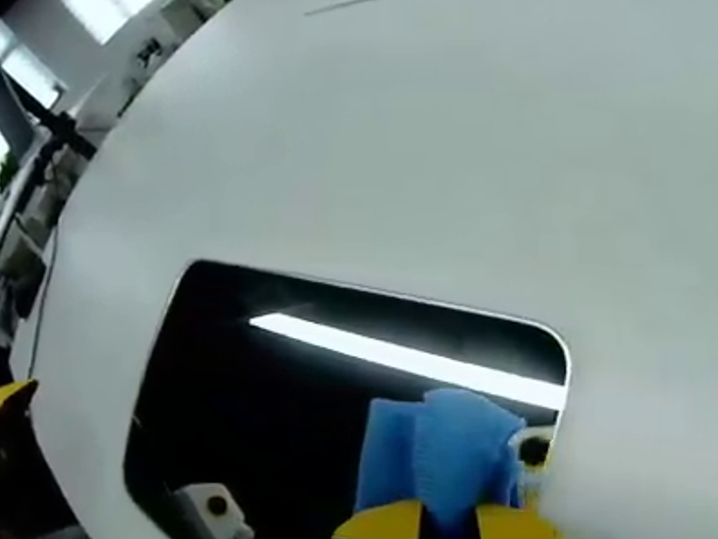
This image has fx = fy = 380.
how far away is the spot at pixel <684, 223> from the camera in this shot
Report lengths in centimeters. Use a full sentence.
From the lens, the spot at pixel <684, 223> is about 12.4 cm away.
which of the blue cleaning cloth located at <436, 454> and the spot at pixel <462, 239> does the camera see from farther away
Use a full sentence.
From the camera's viewpoint, the farther of the blue cleaning cloth located at <436, 454> and the spot at pixel <462, 239> is the spot at pixel <462, 239>.
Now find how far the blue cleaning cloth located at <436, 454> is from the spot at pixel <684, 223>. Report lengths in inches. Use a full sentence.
As the crow flies, the spot at pixel <684, 223> to the blue cleaning cloth located at <436, 454> is 5.8 in.
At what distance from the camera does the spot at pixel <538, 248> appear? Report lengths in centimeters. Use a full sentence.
In this image, the depth of the spot at pixel <538, 248> is roughly 14.8 cm.
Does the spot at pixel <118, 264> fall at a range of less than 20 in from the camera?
yes
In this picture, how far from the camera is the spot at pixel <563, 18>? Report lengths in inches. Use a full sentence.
From the viewpoint of this photo, the spot at pixel <563, 18> is 8.8 in away.
